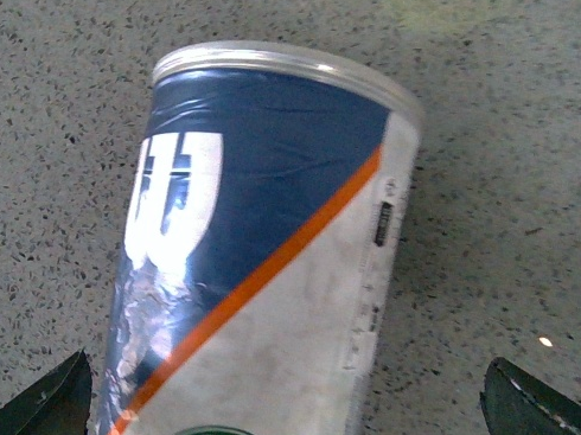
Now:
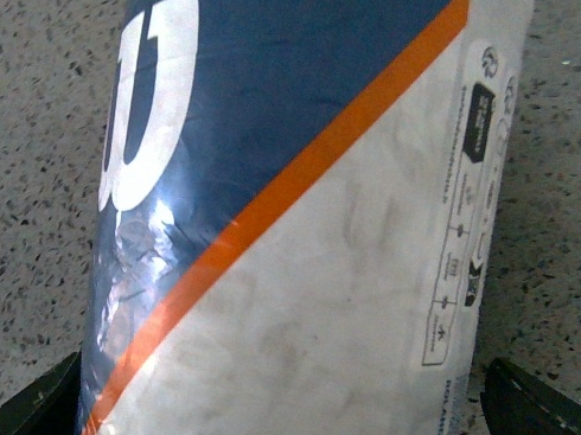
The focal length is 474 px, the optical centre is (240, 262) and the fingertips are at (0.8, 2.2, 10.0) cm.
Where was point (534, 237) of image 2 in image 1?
[420, 267]
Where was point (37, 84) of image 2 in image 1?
[39, 150]
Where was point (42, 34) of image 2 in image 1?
[43, 111]
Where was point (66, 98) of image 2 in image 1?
[63, 161]
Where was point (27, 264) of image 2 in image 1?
[33, 291]
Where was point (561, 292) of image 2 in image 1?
[441, 308]
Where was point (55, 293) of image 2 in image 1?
[55, 314]
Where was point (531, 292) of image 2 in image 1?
[419, 308]
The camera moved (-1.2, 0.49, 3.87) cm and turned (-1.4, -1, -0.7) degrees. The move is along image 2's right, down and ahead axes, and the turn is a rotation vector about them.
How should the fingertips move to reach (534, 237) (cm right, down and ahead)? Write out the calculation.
In image 1: (420, 267)
Lens distortion: small
With the camera's turn undone = (420, 267) rotated by (1.4, 1, 0.7) degrees = (430, 258)
Parallax in x = 430 - 534 = -104 px
Pixels from centre = 430 - 240 = 190 px
Depth = (focal length * move right - pixels from centre * move ahead) / parallax = (474 * (-1.2) - 190 * 3.87) / (-104) = (-568.8 - 735.3) / (-104) = -1304.1 / (-104) = 12.5 cm
Right of the camera = (x - centre x) * depth / focal length = (534 - 240) * 12.5 / 474 = 7.8 cm
Down from the camera = (y - centre y) * depth / focal length = (237 - 262) * 12.5 / 474 = -0.7 cm
Offset = (right, down, depth) - fingertips = (7.8, -0.7, 12.5) - (0.8, 2.2, 10.0) = (7.0, -2.9, 2.5) cm
If I closed now, would that point be between the fingertips? no
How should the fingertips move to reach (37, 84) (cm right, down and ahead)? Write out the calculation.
In image 1: (39, 150)
Lens distortion: small
With the camera's turn undone = (39, 150) rotated by (1.4, 1, 0.7) degrees = (49, 136)
Parallax in y = 136 - 84 = 52 px
Pixels from centre = 136 - 262 = -126 px
Depth = (focal length * move down - pixels from centre * move ahead) / parallax = (474 * 0.49 - (-126) * 3.87) / 52 = (232.26 - (-487.62)) / 52 = 719.88 / 52 = 13.8 cm
Right of the camera = (x - centre x) * depth / focal length = (37 - 240) * 13.8 / 474 = -5.9 cm
Down from the camera = (y - centre y) * depth / focal length = (84 - 262) * 13.8 / 474 = -5.2 cm
Offset = (right, down, depth) - fingertips = (-5.9, -5.2, 13.8) - (0.8, 2.2, 10.0) = (-6.7, -7.4, 3.8) cm
If I closed now, would that point be between the fingertips? no
